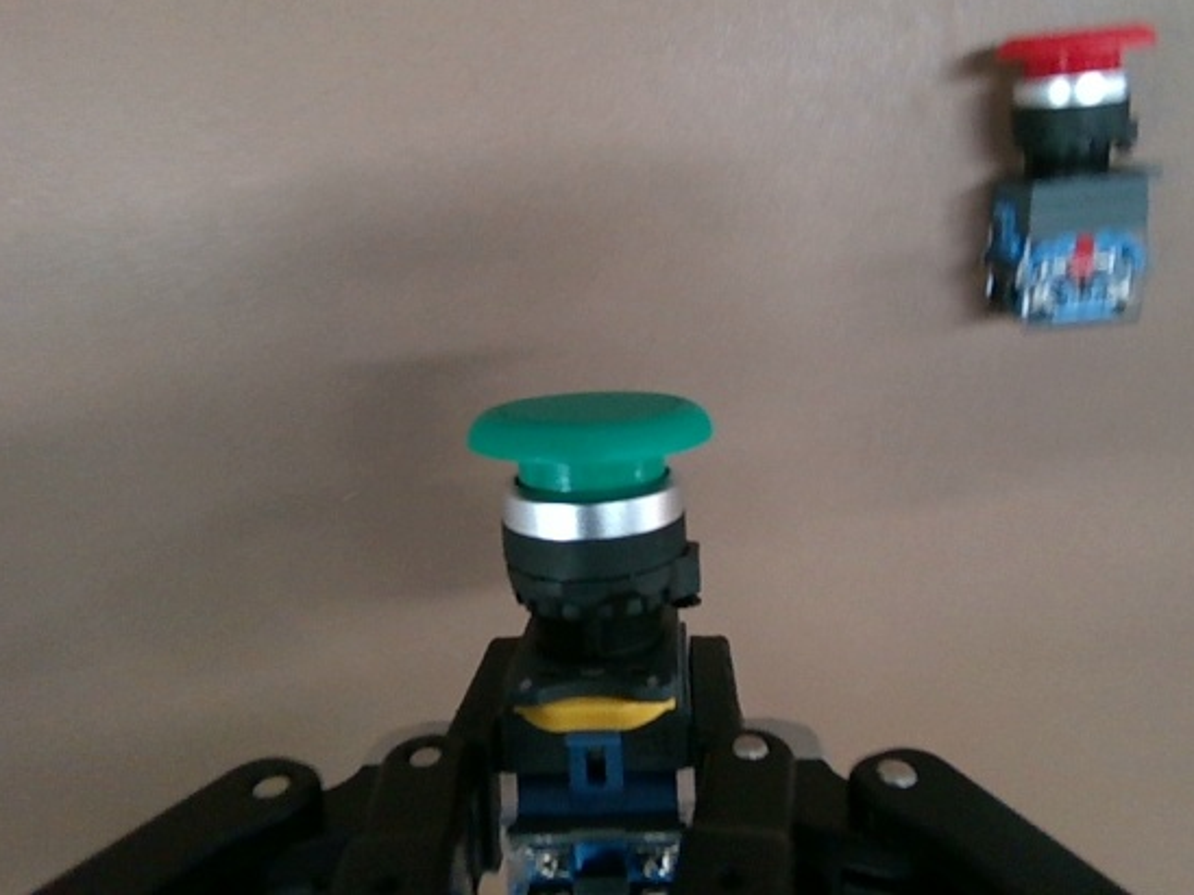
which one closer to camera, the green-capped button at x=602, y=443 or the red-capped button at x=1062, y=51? The green-capped button.
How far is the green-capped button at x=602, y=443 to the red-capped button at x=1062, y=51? Roughly 16.9 centimeters.
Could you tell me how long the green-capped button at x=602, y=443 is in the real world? Roughly 3.6 centimeters.
